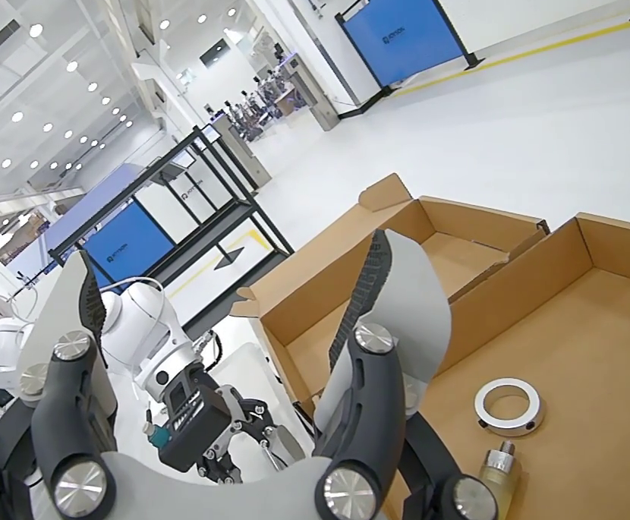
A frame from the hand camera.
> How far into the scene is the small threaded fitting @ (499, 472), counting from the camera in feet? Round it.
Around 1 foot.
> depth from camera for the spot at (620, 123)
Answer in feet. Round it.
6 feet.
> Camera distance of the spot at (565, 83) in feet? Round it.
Approximately 8 feet.
